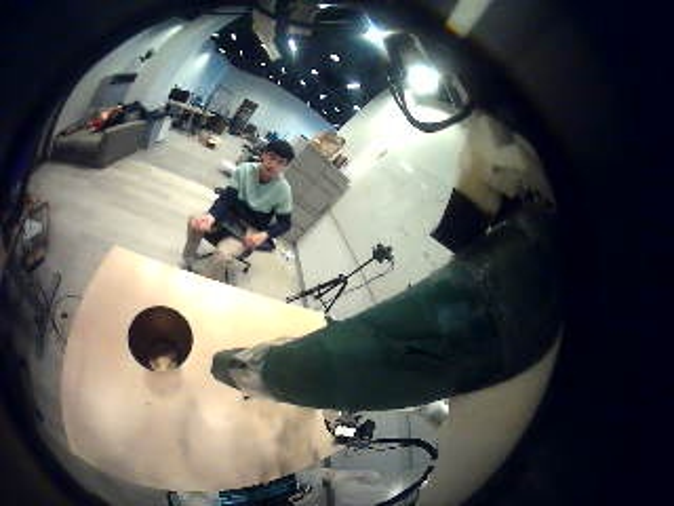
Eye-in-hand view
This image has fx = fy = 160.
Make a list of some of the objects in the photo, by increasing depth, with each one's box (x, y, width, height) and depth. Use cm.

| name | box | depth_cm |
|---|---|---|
| black tripod | [286, 245, 108, 67] | 87.6 |
| gray cabinet | [284, 141, 66, 101] | 184.3 |

